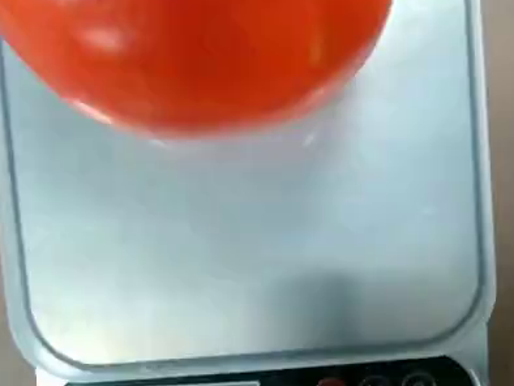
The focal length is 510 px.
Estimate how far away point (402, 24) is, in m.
0.147
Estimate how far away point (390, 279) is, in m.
0.151
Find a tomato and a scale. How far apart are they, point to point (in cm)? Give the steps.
Tomato: pixel (165, 31), depth: about 8.9 cm
Scale: pixel (195, 277), depth: about 14.9 cm
Difference in the image plane: about 4.8 cm
Depth difference = 14.9 - 8.9 = 6.0 cm
Total distance = sqrt(difference in the image plane^2 + depth difference^2) = sqrt(4.8^2 + 6.0^2) = 7.7 cm
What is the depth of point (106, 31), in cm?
8.9
